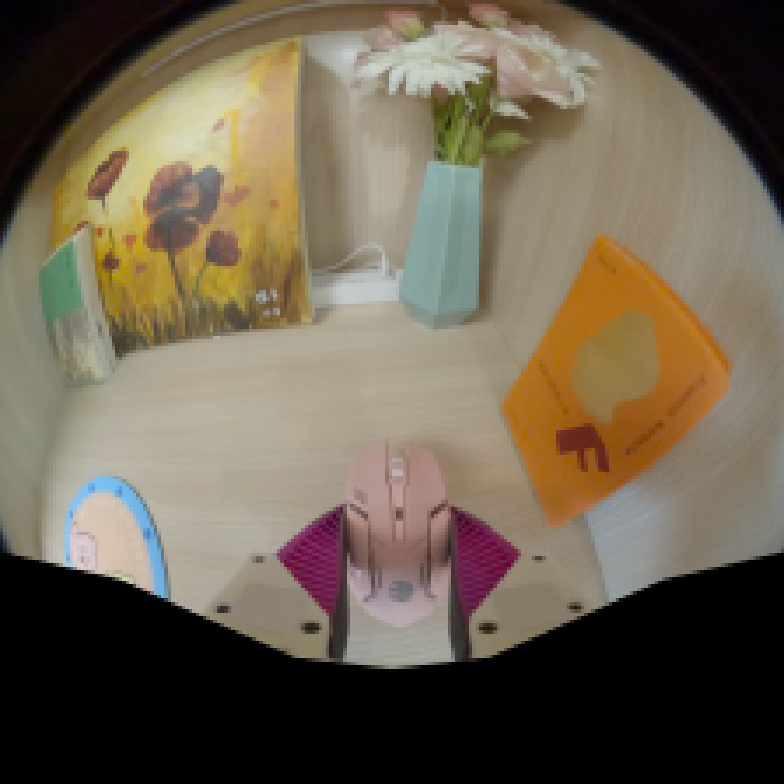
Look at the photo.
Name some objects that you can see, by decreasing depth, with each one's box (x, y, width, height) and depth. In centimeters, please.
1. white power strip: [312, 270, 87, 38]; 38.0 cm
2. teal vase: [399, 161, 84, 168]; 28.2 cm
3. orange book: [504, 238, 228, 287]; 14.4 cm

